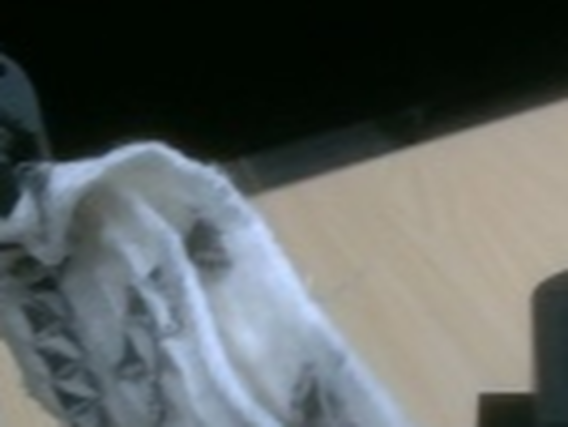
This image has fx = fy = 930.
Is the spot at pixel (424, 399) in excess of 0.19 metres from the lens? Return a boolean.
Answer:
True
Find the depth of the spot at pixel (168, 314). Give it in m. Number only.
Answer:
0.152
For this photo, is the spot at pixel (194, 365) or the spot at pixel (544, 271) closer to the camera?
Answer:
spot at pixel (194, 365)
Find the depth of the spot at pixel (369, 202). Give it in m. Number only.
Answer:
0.552
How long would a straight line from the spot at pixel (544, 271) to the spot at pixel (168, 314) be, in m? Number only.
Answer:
0.364
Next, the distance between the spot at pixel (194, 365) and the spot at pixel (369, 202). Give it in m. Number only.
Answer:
0.408
